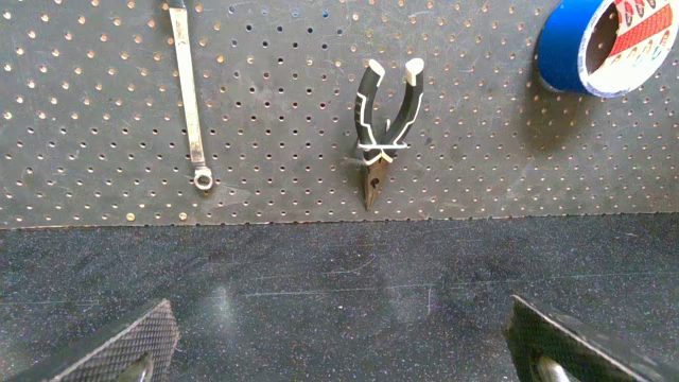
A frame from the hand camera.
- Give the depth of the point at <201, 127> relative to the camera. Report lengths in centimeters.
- 32.1 centimetres
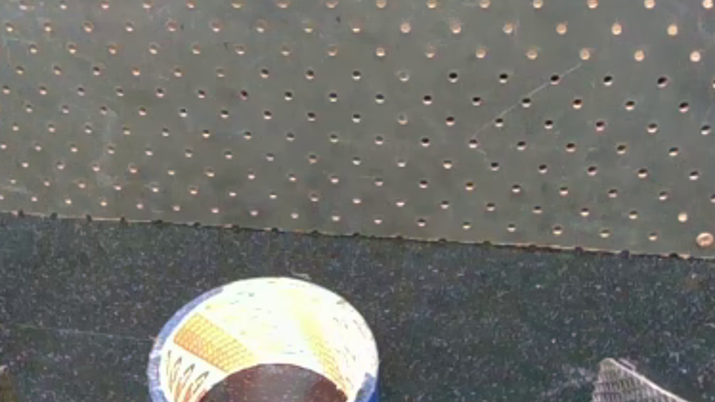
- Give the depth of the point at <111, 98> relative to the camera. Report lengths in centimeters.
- 36.6 centimetres
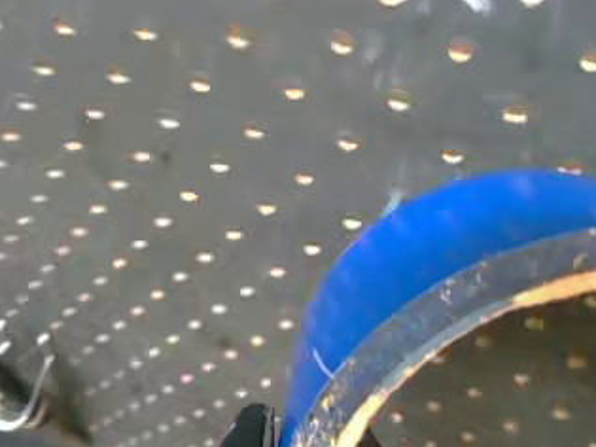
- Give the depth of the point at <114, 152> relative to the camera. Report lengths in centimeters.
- 19.6 centimetres
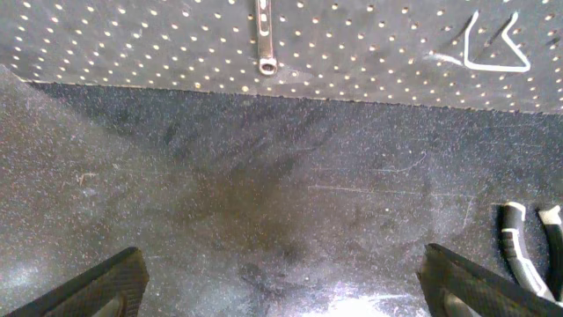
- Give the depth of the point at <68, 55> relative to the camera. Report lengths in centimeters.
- 28.3 centimetres
